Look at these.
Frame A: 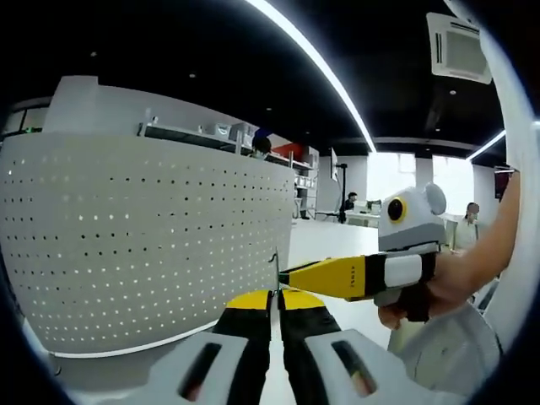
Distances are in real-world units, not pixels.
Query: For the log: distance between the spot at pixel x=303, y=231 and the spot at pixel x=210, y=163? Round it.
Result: My estimate is 1.2 m.
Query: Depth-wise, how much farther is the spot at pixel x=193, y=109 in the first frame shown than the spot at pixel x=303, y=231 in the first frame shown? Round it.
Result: 1.1 m farther.
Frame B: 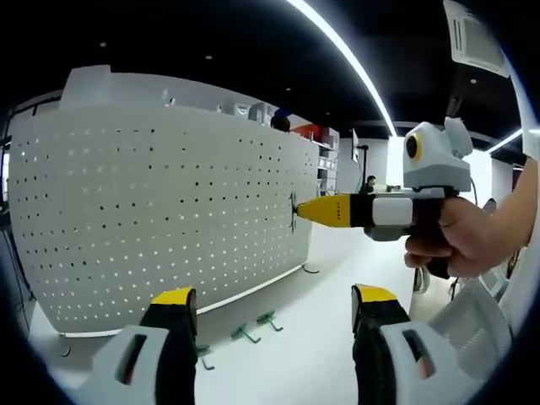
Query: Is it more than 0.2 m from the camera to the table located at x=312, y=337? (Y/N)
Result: Y
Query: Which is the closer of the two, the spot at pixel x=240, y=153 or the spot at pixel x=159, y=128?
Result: the spot at pixel x=159, y=128
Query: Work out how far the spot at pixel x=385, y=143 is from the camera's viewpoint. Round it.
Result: Close to 4.5 m.
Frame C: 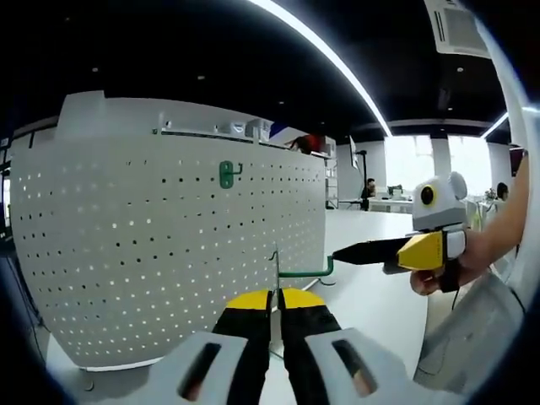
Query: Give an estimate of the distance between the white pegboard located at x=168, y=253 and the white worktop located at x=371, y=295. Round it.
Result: It's about 0.5 m.
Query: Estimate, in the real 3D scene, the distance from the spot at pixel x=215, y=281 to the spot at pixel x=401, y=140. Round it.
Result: Estimated: 6.1 m.
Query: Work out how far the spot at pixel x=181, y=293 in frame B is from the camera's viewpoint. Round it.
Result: The spot at pixel x=181, y=293 in frame B sits about 0.1 m away.
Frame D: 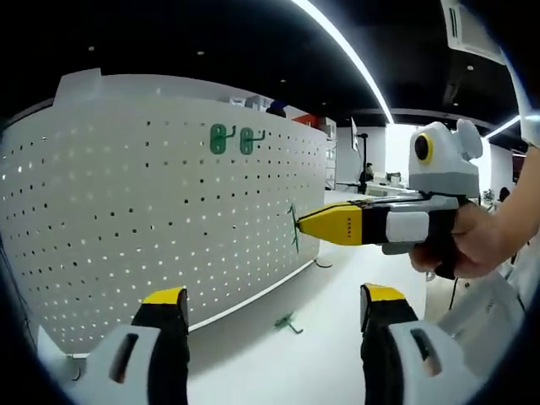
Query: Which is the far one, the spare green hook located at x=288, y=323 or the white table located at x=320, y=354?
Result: It's the spare green hook.
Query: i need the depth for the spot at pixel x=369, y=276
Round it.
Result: The camera is 0.4 m from the spot at pixel x=369, y=276.
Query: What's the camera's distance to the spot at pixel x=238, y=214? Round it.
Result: 0.3 m.
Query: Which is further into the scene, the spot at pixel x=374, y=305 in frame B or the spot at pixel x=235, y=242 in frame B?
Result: The spot at pixel x=235, y=242 in frame B.
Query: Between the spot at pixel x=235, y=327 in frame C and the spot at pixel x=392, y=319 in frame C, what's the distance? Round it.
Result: I'd say 0.4 m.
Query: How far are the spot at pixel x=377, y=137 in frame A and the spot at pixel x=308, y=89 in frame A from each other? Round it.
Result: approx 2.7 m
